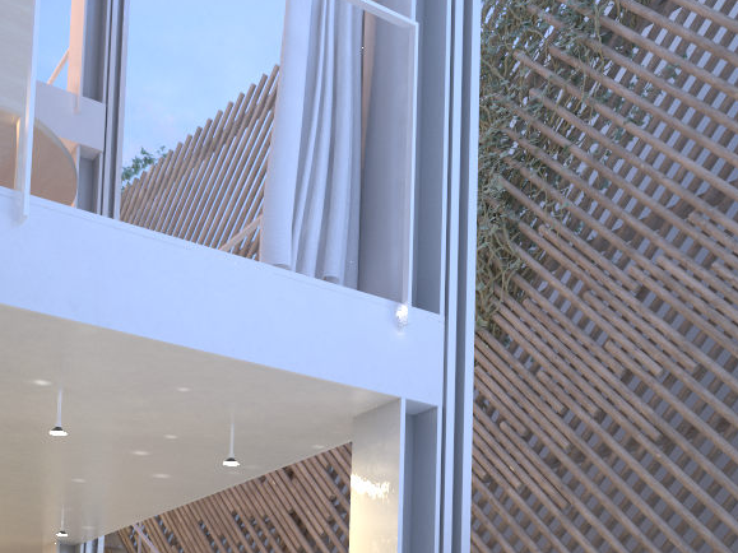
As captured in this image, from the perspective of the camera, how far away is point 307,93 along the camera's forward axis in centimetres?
212

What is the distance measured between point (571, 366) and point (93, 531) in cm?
188

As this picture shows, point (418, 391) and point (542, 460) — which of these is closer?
point (418, 391)

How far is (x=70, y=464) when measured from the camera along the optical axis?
2.32 m

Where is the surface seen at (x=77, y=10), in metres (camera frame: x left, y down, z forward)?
(1.00, -0.86, 4.05)

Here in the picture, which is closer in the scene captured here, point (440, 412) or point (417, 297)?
point (440, 412)

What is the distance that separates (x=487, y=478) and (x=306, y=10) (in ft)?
7.89

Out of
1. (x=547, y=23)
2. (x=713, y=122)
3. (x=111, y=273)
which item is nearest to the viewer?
(x=111, y=273)

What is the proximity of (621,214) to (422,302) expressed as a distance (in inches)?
84.7

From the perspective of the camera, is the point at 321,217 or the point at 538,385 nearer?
the point at 321,217

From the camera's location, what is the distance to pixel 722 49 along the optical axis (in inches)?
153

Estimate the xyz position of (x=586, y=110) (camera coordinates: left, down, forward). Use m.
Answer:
(-0.80, -0.57, 4.37)

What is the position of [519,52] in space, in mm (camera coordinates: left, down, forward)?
(-580, -812, 4667)

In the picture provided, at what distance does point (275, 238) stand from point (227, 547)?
386 cm

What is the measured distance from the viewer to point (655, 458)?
139 inches

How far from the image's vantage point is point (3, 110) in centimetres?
176

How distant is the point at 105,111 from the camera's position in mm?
3881

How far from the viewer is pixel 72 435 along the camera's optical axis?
2096 mm

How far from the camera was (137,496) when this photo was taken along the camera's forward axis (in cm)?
261

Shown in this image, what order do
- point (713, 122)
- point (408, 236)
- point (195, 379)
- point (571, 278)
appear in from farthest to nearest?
point (571, 278) → point (713, 122) → point (408, 236) → point (195, 379)

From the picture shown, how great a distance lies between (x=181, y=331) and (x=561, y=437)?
8.17 ft

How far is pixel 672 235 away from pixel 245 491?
2.45 metres

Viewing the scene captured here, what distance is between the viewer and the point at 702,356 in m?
3.54
